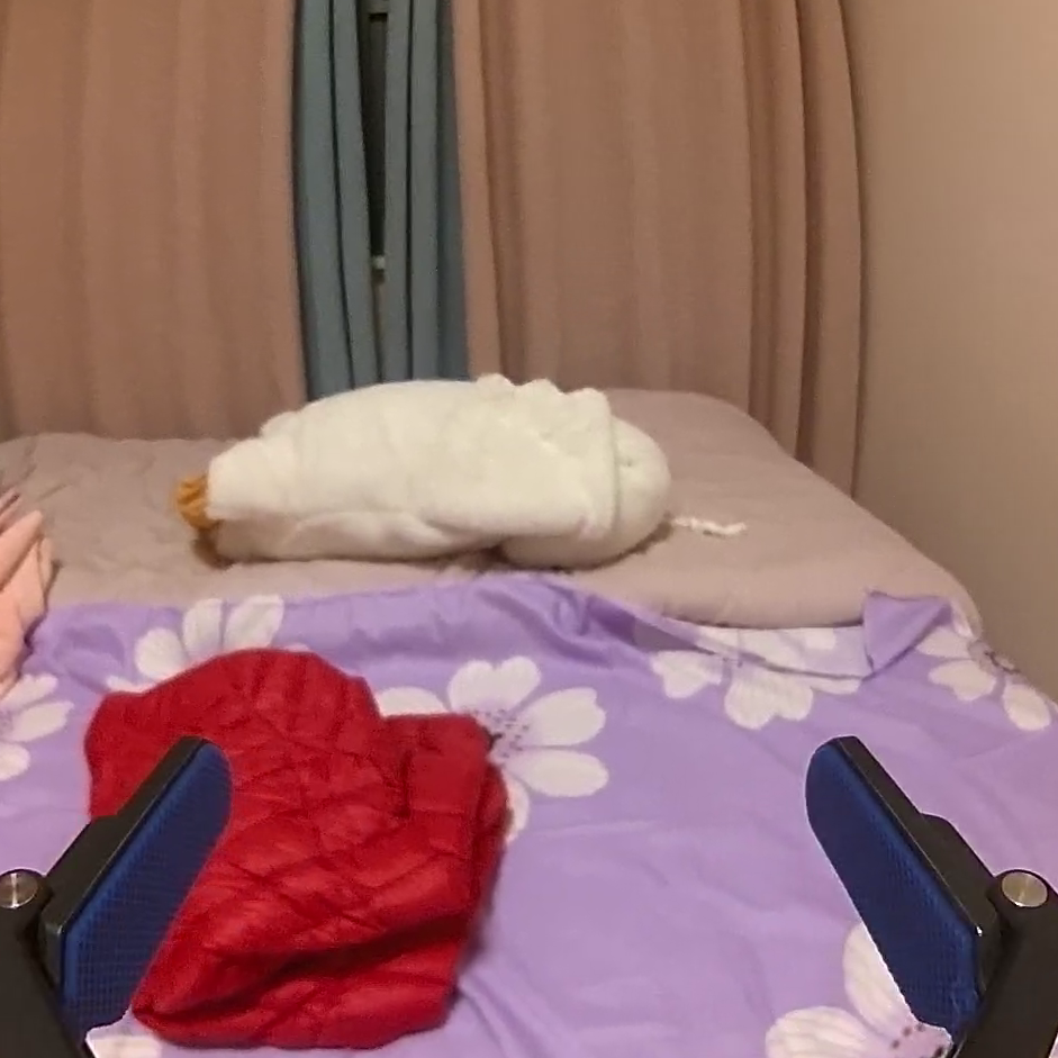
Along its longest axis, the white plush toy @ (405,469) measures 52.6 centimeters.
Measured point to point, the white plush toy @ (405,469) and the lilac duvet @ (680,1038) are 59.1 centimeters apart.
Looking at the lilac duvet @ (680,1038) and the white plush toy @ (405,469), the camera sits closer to the lilac duvet.
